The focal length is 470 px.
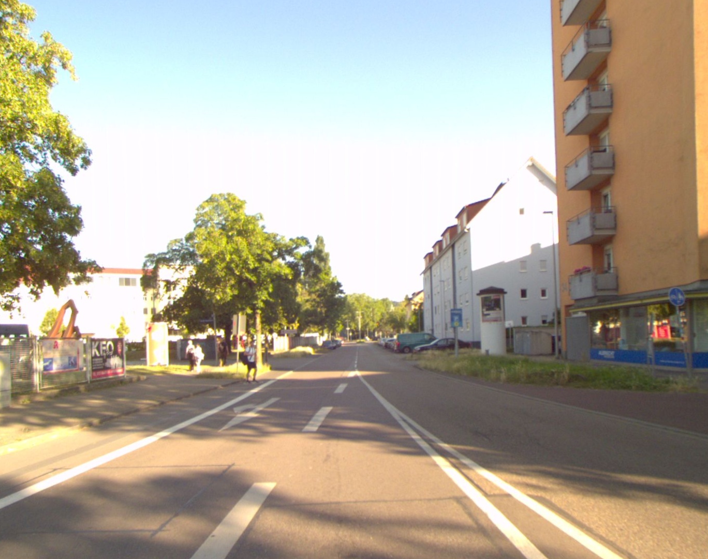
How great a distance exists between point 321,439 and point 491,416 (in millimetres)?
4087

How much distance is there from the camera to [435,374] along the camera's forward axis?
2072 centimetres

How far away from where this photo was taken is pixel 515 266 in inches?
1901

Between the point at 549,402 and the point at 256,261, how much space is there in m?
19.0

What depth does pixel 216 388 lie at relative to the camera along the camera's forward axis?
17.0 meters

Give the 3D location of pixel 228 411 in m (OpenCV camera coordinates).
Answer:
(-3.23, 3.37, 11.53)

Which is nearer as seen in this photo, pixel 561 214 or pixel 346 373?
pixel 346 373

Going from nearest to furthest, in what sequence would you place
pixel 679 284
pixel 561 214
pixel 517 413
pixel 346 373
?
pixel 517 413 < pixel 679 284 < pixel 346 373 < pixel 561 214

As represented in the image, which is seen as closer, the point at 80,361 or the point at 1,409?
the point at 1,409

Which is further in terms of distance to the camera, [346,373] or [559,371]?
[346,373]

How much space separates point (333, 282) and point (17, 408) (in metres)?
52.6

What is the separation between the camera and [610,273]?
23.4 m

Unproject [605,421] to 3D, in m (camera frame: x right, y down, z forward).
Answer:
(4.96, 2.85, 9.27)

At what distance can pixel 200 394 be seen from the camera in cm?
1518

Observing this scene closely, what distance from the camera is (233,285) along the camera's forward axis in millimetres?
27607

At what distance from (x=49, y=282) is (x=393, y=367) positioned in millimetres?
16872

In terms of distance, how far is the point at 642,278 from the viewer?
20.1 metres

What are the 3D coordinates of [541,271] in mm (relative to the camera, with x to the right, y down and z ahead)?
(18459, -509, 48193)

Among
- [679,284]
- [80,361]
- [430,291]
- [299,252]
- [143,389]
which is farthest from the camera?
[430,291]

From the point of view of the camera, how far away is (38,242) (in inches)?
624

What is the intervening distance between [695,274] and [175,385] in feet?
62.4

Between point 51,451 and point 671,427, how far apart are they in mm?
10925

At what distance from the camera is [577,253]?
1024 inches
